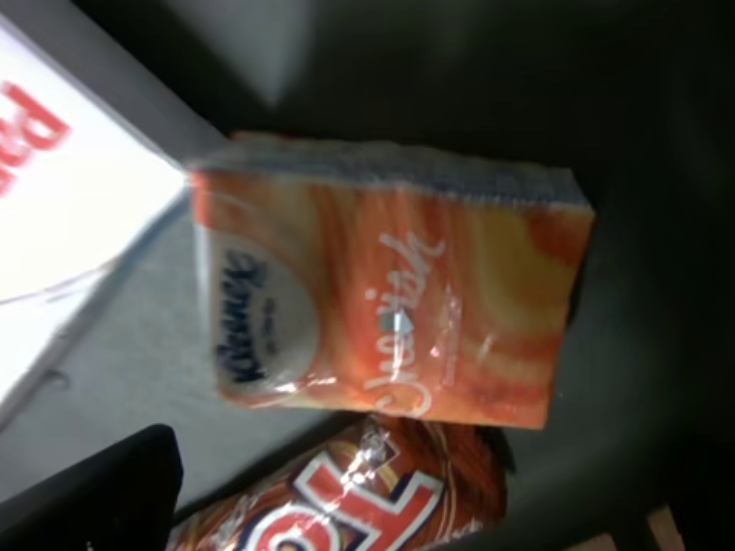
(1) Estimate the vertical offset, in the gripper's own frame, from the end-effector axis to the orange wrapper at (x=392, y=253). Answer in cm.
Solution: 3.7cm up
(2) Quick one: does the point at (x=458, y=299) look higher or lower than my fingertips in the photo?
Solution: Higher
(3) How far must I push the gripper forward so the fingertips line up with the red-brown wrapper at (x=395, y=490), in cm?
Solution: Around 1.9cm
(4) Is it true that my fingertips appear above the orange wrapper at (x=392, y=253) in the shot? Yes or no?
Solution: No
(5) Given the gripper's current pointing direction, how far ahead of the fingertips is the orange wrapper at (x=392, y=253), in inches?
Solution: Around 0.5in
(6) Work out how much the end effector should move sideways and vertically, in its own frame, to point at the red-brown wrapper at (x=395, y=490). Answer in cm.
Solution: 0.5cm left, then 3.2cm down
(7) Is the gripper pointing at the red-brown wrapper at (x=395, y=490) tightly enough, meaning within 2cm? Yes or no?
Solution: No
